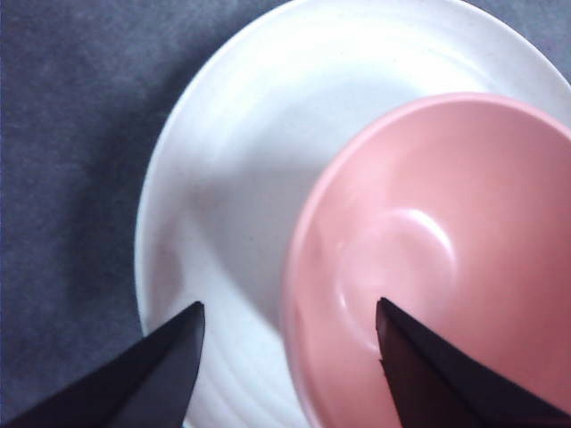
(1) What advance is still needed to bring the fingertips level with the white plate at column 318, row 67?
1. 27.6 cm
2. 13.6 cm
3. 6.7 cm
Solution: 3.
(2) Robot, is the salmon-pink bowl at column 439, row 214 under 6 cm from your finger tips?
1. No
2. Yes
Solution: 1.
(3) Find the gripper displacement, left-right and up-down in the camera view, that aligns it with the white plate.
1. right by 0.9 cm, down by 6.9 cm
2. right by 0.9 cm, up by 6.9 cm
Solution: 2.
